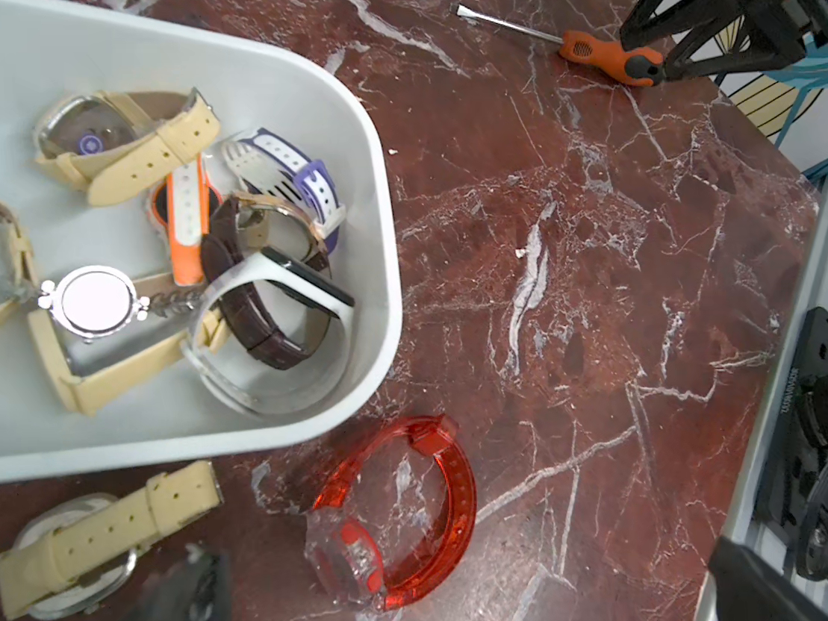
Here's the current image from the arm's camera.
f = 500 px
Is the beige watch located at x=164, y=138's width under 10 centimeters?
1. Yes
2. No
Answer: 1
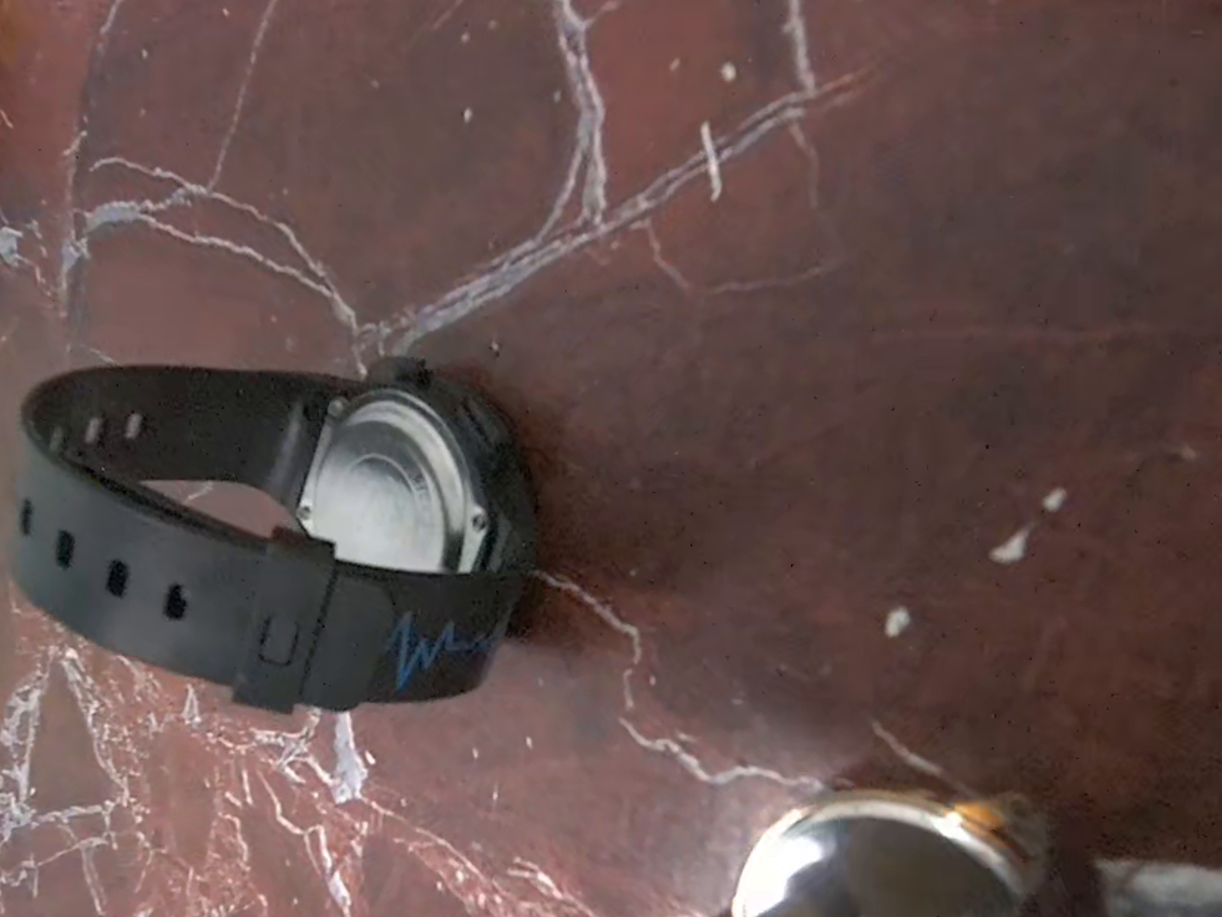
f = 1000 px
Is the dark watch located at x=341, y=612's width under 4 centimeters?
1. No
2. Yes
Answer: 1
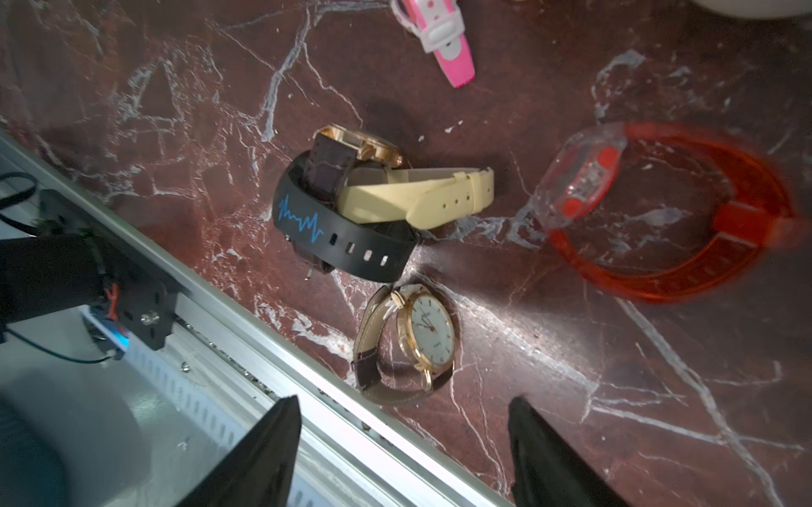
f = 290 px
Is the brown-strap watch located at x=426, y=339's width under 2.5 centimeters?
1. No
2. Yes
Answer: 1
